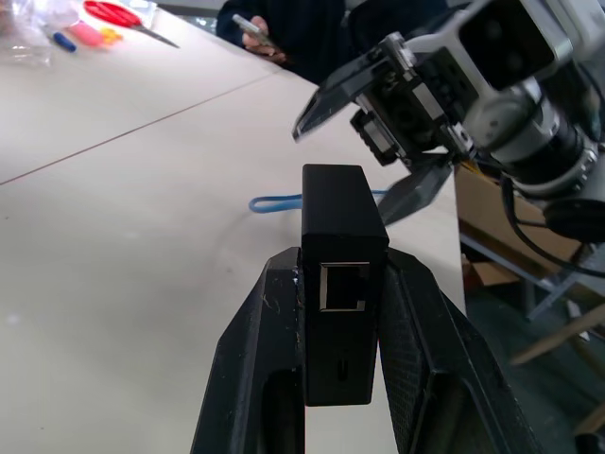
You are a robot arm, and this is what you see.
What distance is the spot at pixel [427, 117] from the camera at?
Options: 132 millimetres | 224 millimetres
224 millimetres
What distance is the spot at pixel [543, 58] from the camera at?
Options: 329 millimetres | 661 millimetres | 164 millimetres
164 millimetres
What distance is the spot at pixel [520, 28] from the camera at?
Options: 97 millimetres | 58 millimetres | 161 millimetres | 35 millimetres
161 millimetres
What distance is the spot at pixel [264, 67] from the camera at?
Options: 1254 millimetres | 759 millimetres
759 millimetres
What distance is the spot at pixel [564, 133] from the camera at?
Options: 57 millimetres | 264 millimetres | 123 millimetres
264 millimetres
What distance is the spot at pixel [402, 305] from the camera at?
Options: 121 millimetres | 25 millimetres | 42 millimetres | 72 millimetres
72 millimetres
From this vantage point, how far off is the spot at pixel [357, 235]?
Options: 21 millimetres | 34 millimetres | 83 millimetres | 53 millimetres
83 millimetres
